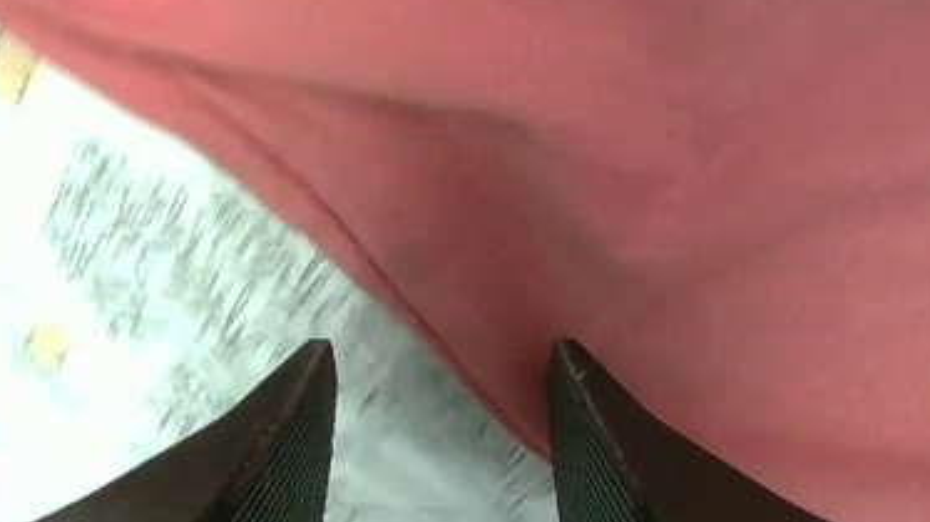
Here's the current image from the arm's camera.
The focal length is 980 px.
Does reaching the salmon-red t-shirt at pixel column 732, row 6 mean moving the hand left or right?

The salmon-red t-shirt at pixel column 732, row 6? right.

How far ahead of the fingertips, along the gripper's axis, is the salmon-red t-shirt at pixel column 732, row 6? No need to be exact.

Roughly 1 in ahead of the tips.

